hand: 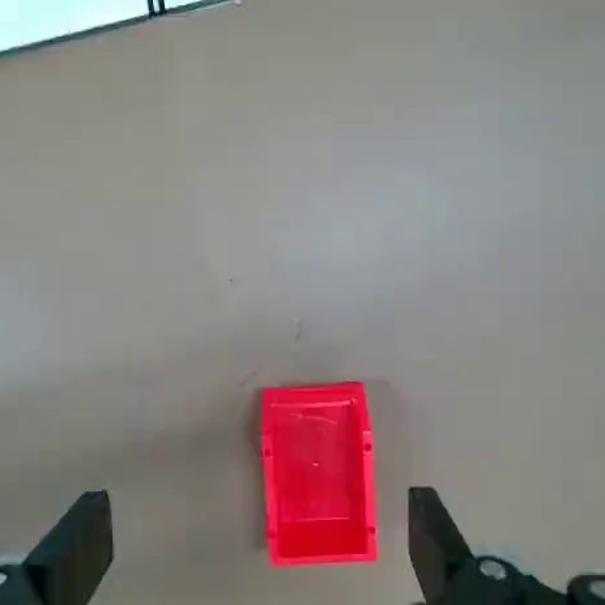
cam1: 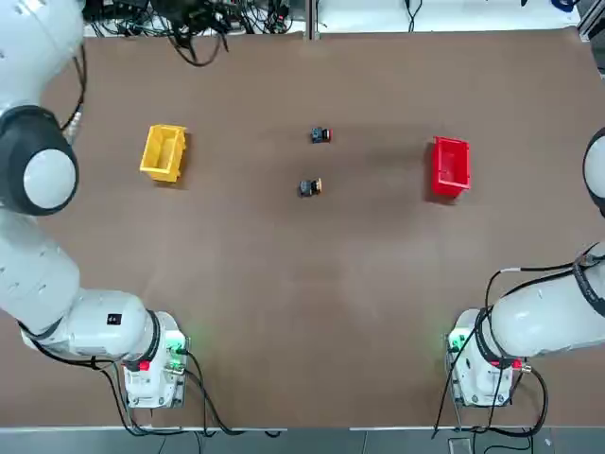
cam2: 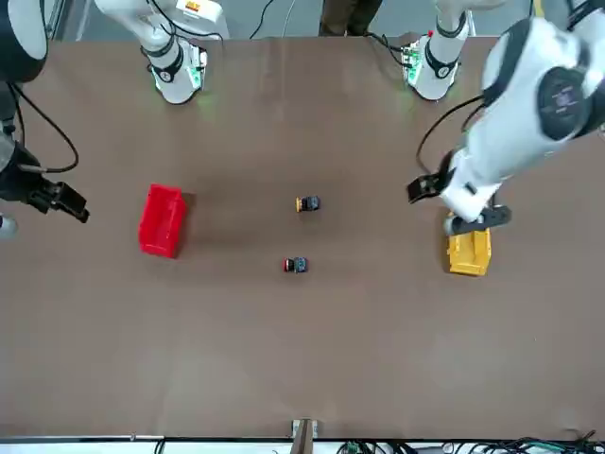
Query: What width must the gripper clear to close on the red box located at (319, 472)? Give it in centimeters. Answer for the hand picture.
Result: Around 11.1 centimeters
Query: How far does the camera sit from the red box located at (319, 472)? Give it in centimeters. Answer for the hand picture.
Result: Around 57.1 centimeters
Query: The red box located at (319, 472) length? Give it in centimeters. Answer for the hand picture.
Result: Around 18.2 centimeters
